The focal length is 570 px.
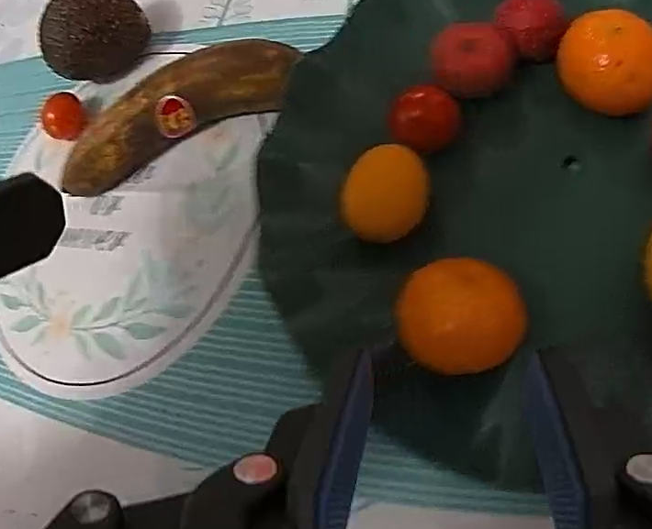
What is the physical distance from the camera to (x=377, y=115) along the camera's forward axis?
0.765 feet

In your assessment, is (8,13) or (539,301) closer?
(539,301)

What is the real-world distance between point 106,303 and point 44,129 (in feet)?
0.399

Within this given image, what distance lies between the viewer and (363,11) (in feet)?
0.782

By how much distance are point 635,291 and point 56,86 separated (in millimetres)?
360

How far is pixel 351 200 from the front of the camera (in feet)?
0.666

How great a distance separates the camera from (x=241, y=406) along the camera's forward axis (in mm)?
217

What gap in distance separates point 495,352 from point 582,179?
8.2cm

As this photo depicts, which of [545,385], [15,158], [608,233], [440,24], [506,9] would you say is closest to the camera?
[545,385]

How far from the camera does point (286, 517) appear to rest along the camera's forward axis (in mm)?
78

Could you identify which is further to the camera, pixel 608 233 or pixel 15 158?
pixel 15 158

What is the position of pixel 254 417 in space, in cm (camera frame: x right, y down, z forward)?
(-2.9, 6.0, 21.4)

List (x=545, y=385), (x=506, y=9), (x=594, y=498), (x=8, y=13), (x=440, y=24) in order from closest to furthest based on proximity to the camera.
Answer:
(x=594, y=498)
(x=545, y=385)
(x=506, y=9)
(x=440, y=24)
(x=8, y=13)

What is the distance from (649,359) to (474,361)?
6.3 cm

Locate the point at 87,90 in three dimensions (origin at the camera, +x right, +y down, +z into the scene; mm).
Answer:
(-156, -105, 323)

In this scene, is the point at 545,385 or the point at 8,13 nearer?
the point at 545,385

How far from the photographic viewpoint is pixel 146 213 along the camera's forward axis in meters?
0.268

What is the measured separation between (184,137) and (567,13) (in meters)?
0.198

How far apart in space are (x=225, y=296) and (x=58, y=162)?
0.508 ft

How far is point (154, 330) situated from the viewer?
0.795 feet

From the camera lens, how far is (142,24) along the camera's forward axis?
0.969 ft

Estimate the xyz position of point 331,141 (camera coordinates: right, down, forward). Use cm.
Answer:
(0.2, -5.1, 22.9)

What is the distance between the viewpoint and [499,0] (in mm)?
232
